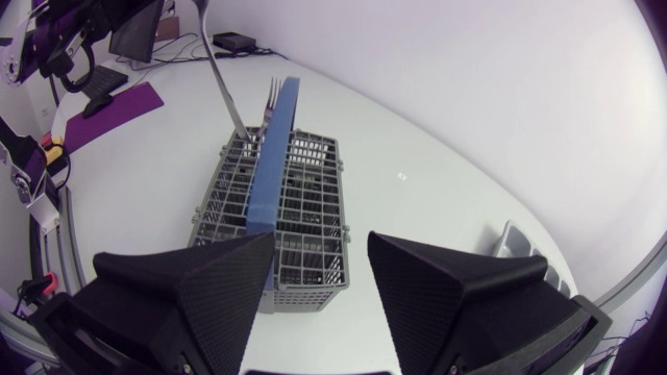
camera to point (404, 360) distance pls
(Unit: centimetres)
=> Roughly 7.0cm.
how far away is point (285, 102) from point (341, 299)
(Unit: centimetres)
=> About 25.6cm.
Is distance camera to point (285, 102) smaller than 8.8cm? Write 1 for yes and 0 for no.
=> 0
